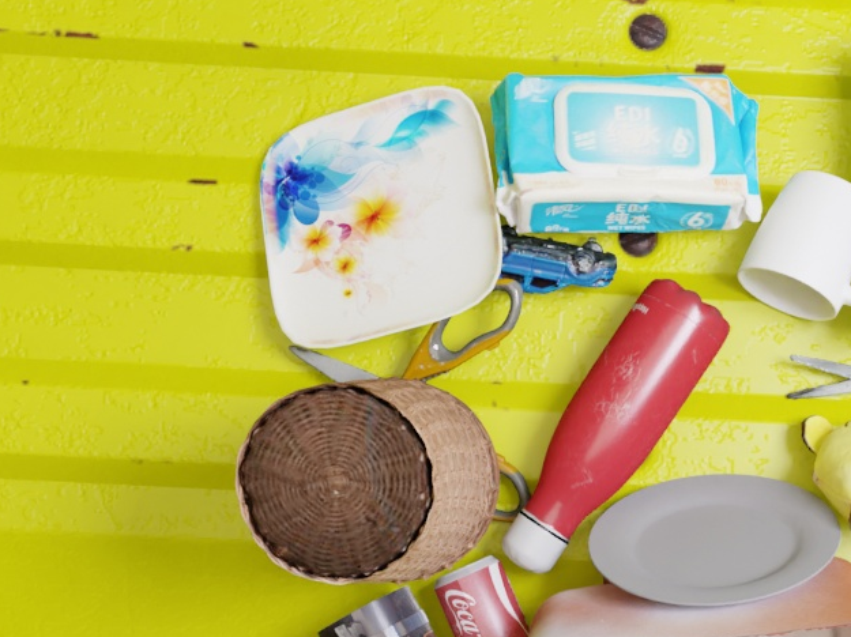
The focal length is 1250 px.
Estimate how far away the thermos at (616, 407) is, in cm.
93.4
